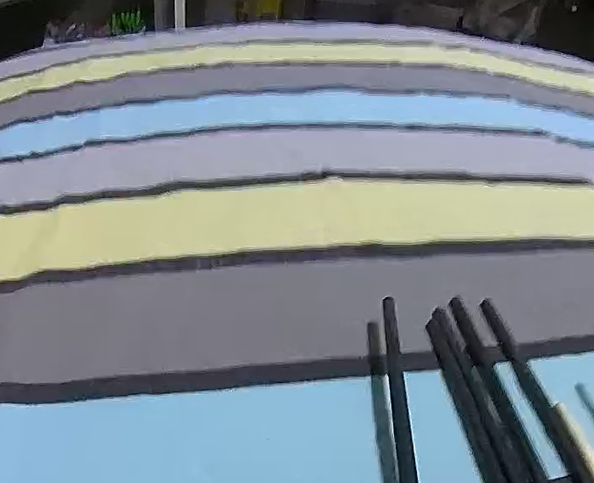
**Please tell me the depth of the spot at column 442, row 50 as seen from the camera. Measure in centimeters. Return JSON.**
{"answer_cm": 39.5}

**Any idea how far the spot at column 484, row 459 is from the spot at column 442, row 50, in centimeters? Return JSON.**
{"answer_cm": 34.9}

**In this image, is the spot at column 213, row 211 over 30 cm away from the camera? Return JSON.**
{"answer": false}

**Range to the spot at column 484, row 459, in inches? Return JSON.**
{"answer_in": 5.2}

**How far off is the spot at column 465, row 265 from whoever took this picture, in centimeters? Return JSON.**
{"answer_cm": 19.3}

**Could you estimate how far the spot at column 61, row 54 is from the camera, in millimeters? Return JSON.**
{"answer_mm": 404}

